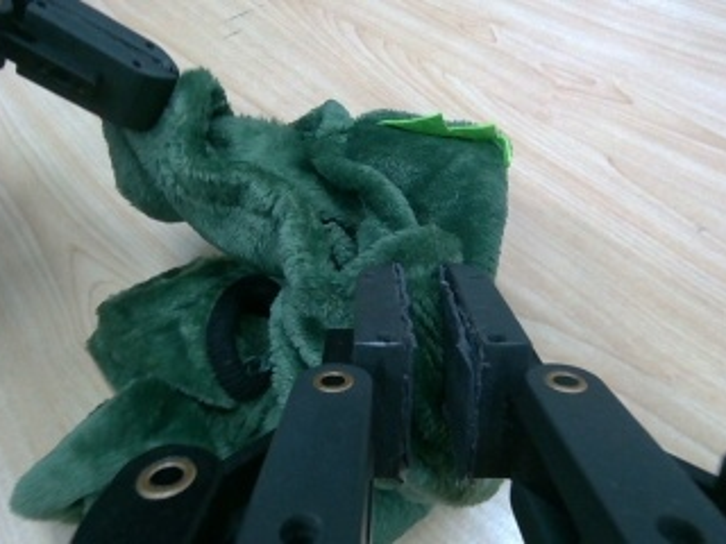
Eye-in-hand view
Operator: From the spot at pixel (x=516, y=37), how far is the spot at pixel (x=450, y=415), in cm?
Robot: I get 31.4 cm.
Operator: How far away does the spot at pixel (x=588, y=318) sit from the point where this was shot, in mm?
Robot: 201 mm.
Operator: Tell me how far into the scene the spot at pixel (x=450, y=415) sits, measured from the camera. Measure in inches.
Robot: Depth: 3.4 in.
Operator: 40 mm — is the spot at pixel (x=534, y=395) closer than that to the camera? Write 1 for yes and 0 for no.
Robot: 0
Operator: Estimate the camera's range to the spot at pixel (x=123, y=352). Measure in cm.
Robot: Looks like 17.6 cm.
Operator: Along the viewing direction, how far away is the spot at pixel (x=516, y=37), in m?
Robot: It's 0.326 m away.
